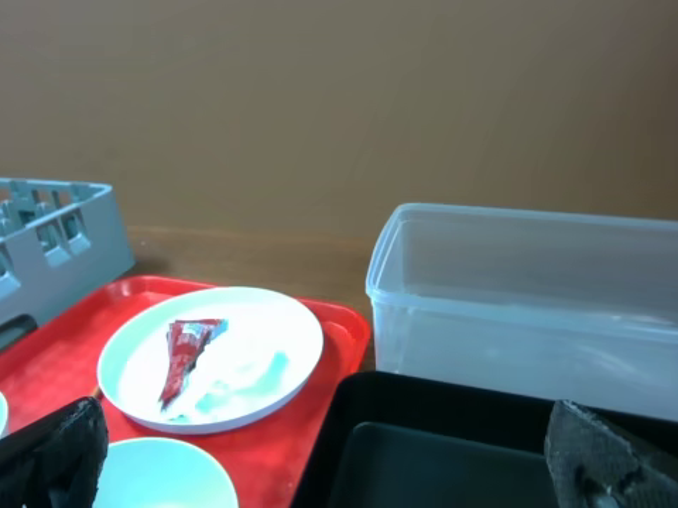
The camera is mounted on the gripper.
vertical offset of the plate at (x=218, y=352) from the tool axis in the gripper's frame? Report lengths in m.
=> The up/down move of the end effector in its own frame that lines it up with the plate at (x=218, y=352) is 0.176 m down.
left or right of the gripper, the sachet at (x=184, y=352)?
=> I'm going with left.
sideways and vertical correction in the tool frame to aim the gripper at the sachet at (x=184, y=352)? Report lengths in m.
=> The gripper should go 0.126 m left and 0.175 m down.
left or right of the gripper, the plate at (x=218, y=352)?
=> I'm going with left.
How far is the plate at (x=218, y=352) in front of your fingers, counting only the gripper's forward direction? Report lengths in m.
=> Estimated 0.258 m.
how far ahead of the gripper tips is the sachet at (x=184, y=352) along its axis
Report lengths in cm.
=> About 25.7 cm along the axis.
